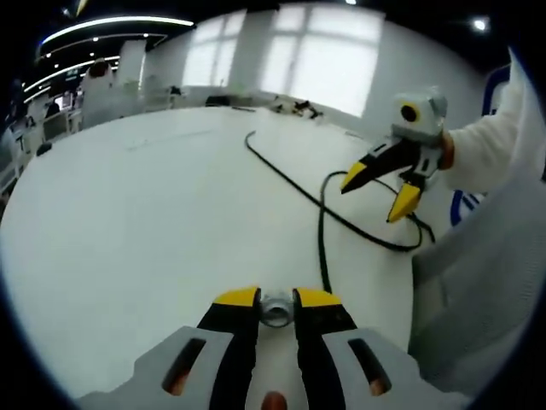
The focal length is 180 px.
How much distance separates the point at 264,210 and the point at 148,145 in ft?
1.133

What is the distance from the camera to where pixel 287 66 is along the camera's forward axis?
1932 millimetres

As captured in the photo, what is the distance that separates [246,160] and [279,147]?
15.9 centimetres

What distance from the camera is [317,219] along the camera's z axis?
0.236m

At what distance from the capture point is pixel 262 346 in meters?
0.098

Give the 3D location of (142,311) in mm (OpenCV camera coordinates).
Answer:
(-100, 79, 90)

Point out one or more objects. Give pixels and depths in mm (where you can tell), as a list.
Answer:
- small metal cable gland [275,311]
- white tabletop [128,214]: 162 mm

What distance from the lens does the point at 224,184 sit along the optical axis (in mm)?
261

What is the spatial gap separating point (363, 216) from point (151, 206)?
311 millimetres

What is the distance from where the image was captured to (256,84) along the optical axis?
2.257 meters

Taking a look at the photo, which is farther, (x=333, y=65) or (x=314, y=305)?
(x=333, y=65)

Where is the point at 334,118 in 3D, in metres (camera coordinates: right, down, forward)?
(0.756, -1.115, 2.008)

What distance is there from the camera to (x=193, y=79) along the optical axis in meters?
2.677

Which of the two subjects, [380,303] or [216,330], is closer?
[216,330]

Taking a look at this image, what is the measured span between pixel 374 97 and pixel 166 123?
2.176 metres

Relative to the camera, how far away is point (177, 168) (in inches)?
10.69

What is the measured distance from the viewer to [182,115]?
687 millimetres

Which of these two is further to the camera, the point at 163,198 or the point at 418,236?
the point at 418,236
